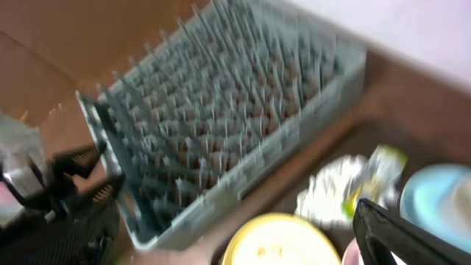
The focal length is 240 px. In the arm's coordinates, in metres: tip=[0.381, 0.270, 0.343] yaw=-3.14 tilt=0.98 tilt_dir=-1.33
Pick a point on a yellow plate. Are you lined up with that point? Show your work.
Yellow plate: at (277, 239)
Where the gripper would land if lowered vertically: (306, 254)
Gap right in the image ≈ -0.044 m
Gap up in the image ≈ 0.022 m
Image right, in the arm's axes = (cos(yaw), sin(yaw)) = (cos(-3.14), sin(-3.14)) = (-1.000, -0.002)
Image up, in the arm's axes = (-sin(yaw), cos(yaw)) = (0.002, -1.000)
Move = gap right * image right + gap up * image up = -0.044 * (-1.000, -0.002) + 0.022 * (0.002, -1.000) = (0.044, -0.022) m
New position = tip + move = (0.381, 0.270) + (0.044, -0.022) = (0.425, 0.248) m
Length of the move = sqrt(0.044^2 + (-0.022)^2) = 0.049 m
Lined up (within 0.02 m)? 0.049 >= 0.02, so no
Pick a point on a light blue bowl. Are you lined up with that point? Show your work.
Light blue bowl: at (430, 187)
Where the gripper would land if lowered vertically: (306, 254)
Gap right in the image ≈ 0.187 m
Gap up in the image ≈ 0.085 m
Image right, in the arm's axes = (cos(yaw), sin(yaw)) = (cos(-3.14), sin(-3.14)) = (-1.000, -0.002)
Image up, in the arm's axes = (-sin(yaw), cos(yaw)) = (0.002, -1.000)
Move = gap right * image right + gap up * image up = 0.187 * (-1.000, -0.002) + 0.085 * (0.002, -1.000) = (-0.187, -0.085) m
New position = tip + move = (0.381, 0.270) + (-0.187, -0.085) = (0.194, 0.185) m
Length of the move = sqrt((-0.187)^2 + (-0.085)^2) = 0.205 m
Lined up (within 0.02 m)? 0.205 >= 0.02, so no
